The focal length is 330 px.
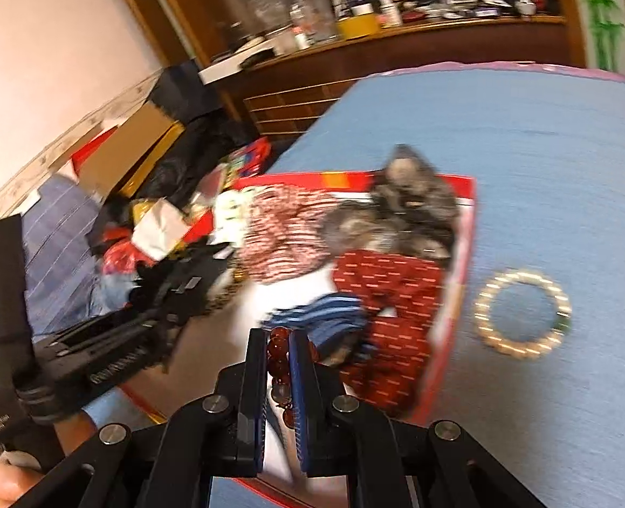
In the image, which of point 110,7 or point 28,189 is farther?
point 110,7

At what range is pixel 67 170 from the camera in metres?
0.946

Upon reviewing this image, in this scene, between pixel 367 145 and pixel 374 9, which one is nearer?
pixel 367 145

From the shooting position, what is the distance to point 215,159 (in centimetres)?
109.1

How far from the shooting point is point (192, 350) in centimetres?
24.4

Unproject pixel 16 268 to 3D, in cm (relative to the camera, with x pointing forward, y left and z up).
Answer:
(10.6, 13.4, -0.7)

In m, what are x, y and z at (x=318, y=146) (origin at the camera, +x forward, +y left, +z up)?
(0.458, -0.011, 0.153)

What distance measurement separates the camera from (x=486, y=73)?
0.480 metres

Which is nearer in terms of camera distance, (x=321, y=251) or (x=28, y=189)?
(x=321, y=251)

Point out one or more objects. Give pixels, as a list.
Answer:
- pale beaded bracelet (524, 313)
- blue-covered desk (576, 418)

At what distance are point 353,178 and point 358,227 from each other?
110 mm

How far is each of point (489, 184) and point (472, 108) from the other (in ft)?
0.626

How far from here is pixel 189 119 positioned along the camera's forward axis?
3.734ft

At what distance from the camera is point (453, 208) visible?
20.5 centimetres

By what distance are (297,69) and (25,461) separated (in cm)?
104.4

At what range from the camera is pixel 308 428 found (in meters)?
0.071

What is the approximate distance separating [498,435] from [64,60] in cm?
176.1

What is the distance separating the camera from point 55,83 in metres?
0.985
